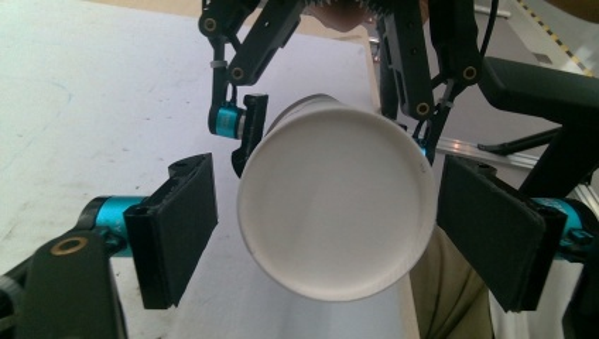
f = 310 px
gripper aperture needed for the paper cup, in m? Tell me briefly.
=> 0.052 meters or so.
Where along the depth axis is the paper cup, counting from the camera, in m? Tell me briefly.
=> I'd estimate 0.081 meters.
